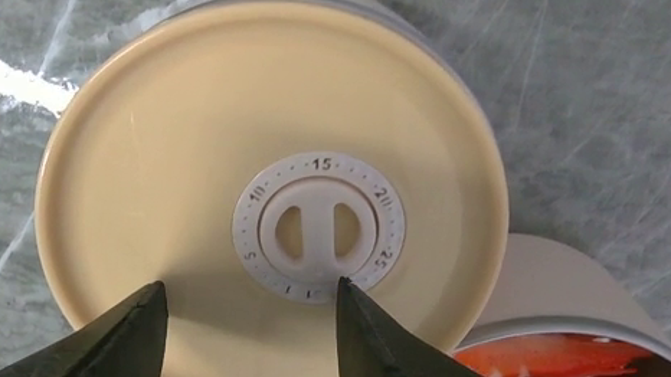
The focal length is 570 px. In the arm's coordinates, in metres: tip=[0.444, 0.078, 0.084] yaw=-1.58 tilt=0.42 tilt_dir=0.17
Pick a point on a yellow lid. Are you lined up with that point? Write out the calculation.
Yellow lid: pixel (231, 89)
Spot straight below the gripper: (250, 286)
Offset right in the image ~ -0.002 m
Offset up in the image ~ 0.053 m
Image right, in the arm's axes = (cos(yaw), sin(yaw)) = (cos(-1.58), sin(-1.58)) = (-0.009, -1.000)
Image up, in the arm's axes = (-sin(yaw), cos(yaw)) = (1.000, -0.009)
Move = offset right * image right + offset up * image up = -0.002 * (-0.009, -1.000) + 0.053 * (1.000, -0.009) = (0.053, 0.002) m
New position = tip + move = (0.444, 0.078) + (0.053, 0.002) = (0.497, 0.080) m
Distance to move = sqrt(0.053**2 + 0.002**2) = 0.053 m
Lined up (within 0.02 m)? 0.053 >= 0.02, so no
